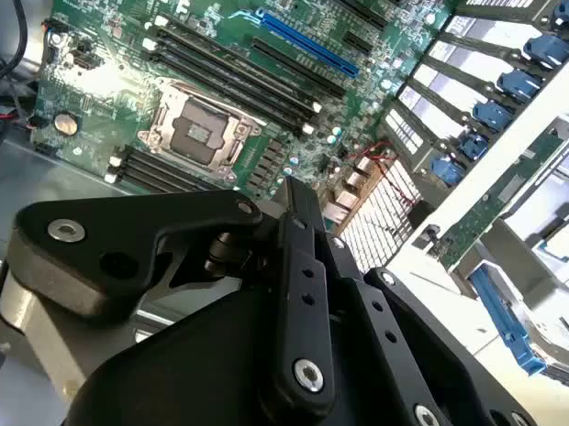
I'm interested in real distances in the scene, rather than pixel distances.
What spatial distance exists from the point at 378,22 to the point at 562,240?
1.065 ft

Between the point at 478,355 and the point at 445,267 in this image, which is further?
the point at 478,355

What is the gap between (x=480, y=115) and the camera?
215mm

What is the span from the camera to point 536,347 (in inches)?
12.76

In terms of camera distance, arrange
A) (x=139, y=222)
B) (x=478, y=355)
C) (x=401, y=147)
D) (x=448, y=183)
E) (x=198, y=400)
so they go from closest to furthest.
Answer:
(x=198, y=400) → (x=139, y=222) → (x=448, y=183) → (x=401, y=147) → (x=478, y=355)

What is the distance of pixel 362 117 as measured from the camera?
33.5 centimetres

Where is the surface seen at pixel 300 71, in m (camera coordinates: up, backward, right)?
(0.123, -0.311, 0.014)

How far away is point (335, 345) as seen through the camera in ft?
0.269

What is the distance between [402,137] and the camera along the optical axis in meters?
0.278

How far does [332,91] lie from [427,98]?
3.18 inches

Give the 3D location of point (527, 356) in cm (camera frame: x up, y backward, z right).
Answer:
(-12.4, -31.3, 21.0)

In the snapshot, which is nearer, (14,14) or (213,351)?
(213,351)

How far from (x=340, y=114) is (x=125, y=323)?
297 millimetres

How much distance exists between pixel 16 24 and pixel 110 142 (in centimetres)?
11.7

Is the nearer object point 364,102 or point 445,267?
point 364,102

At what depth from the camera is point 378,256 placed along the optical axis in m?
0.259

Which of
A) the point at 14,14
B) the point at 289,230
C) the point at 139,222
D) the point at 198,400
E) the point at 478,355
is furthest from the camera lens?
the point at 478,355

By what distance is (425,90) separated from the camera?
11.09 inches

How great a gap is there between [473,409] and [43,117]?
393mm

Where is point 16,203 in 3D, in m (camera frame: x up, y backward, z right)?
(0.007, -0.288, -0.215)

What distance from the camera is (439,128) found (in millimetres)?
245

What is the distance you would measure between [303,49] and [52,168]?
0.848 ft

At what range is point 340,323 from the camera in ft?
0.295
